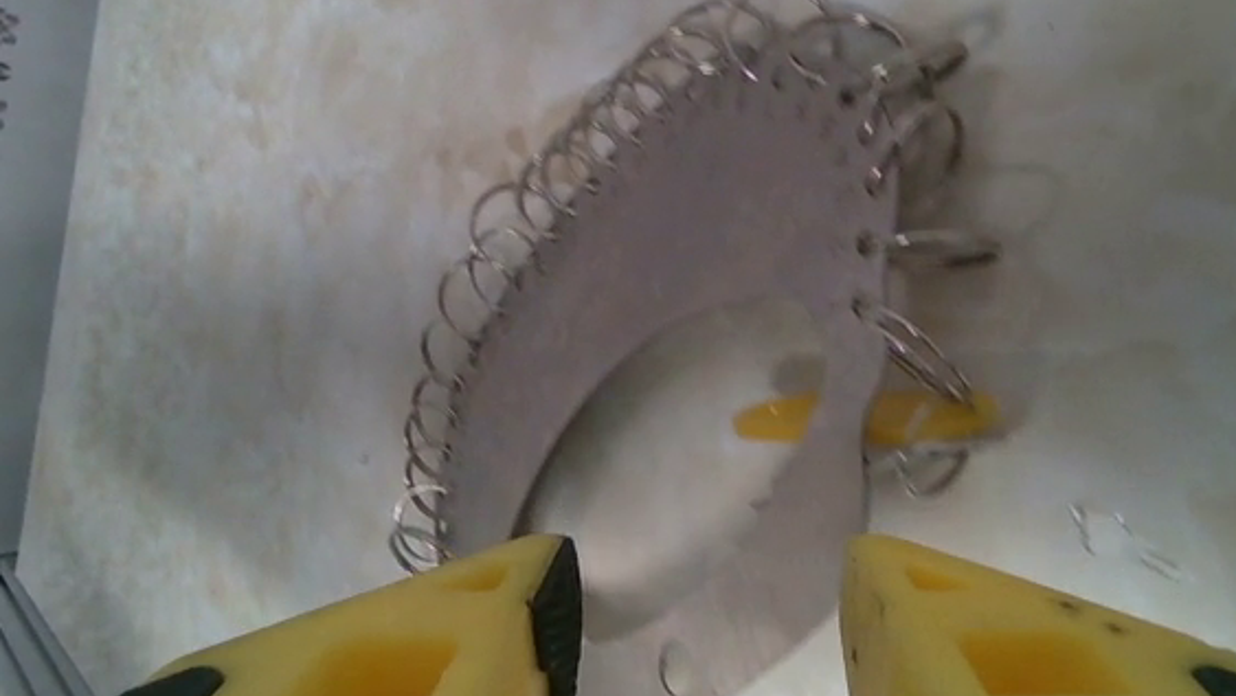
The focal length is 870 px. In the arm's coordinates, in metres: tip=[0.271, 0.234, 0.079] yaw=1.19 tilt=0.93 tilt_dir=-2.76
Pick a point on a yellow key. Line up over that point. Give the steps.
Yellow key: at (927, 418)
Spot straight below the gripper: (987, 513)
Error right in the image ≈ -0.003 m
Error up in the image ≈ 0.016 m
Image right, in the arm's axes = (cos(yaw), sin(yaw)) = (cos(1.19), sin(1.19)) = (0.372, 0.928)
Image up, in the arm's axes = (-sin(yaw), cos(yaw)) = (-0.928, 0.372)
Move = error right × image right + error up × image up = -0.003 × (0.372, 0.928) + 0.016 × (-0.928, 0.372) = (-0.016, 0.003) m
Target = tip + move = (0.271, 0.234) + (-0.016, 0.003) = (0.255, 0.237) m
Length of the move = √((-0.016)² + 0.003²) = 0.016 m
Lined up before the move (within 0.02 m)? 0.016 < 0.02, so yes
